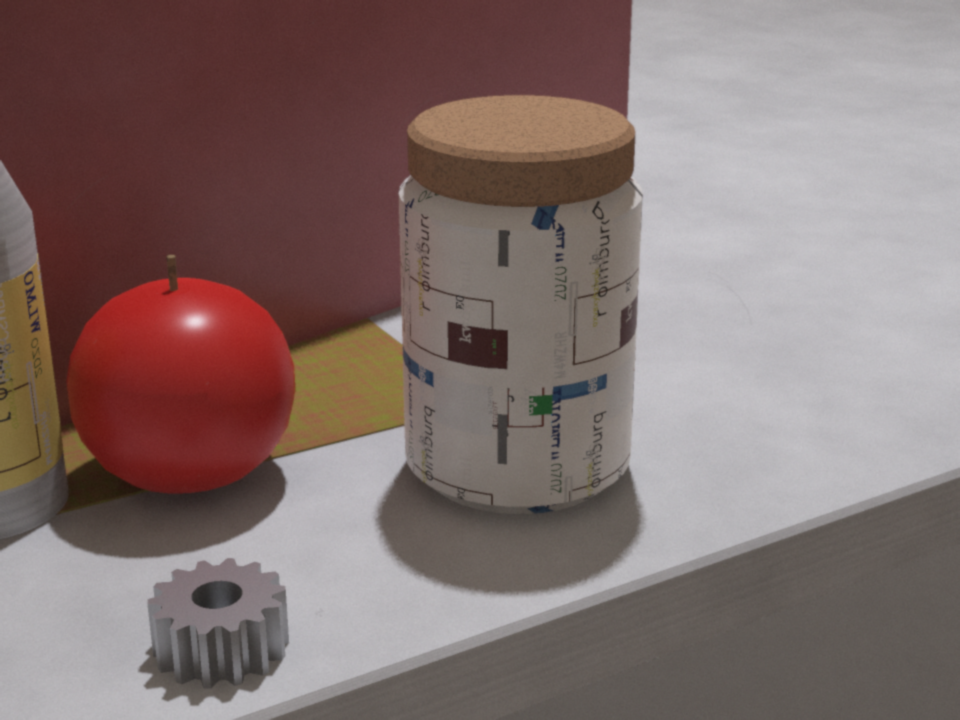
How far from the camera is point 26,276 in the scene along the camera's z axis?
0.41 meters

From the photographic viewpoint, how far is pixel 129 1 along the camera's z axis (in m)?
0.46

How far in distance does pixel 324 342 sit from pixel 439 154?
16.6cm

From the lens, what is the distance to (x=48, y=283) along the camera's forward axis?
467 millimetres

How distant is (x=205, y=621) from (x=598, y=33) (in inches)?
13.57

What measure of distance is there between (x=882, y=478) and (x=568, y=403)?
0.11m

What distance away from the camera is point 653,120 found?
834mm

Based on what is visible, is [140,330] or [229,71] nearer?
[140,330]

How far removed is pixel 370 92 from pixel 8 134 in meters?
0.14

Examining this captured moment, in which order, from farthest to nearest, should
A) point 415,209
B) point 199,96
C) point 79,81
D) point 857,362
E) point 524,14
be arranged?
point 524,14 → point 857,362 → point 199,96 → point 79,81 → point 415,209

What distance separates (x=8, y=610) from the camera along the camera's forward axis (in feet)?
1.28

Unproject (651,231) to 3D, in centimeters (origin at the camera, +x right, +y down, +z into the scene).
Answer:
(7.7, -5.7, 66.3)

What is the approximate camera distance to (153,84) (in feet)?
1.55

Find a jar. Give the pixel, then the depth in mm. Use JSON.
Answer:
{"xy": [519, 300], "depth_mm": 402}

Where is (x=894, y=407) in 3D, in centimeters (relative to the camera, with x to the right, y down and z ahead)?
(14.0, 1.6, 50.1)

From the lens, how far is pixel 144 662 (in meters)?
0.37

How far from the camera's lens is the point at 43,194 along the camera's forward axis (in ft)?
1.50

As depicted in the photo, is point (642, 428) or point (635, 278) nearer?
point (635, 278)
